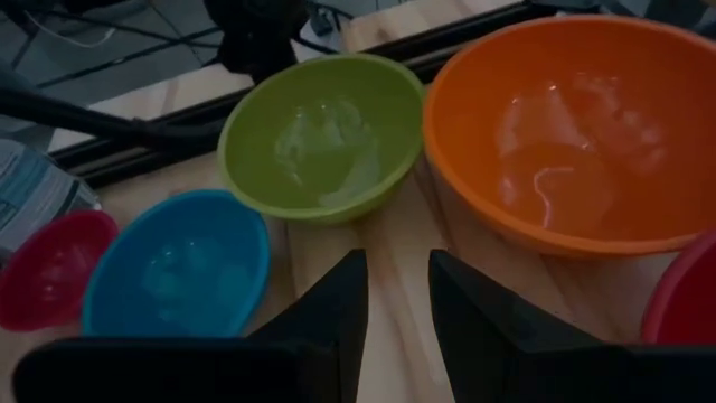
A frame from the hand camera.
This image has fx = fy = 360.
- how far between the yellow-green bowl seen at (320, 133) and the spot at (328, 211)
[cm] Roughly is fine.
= 15
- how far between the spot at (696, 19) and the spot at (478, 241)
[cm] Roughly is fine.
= 33
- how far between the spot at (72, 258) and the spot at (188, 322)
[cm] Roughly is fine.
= 16
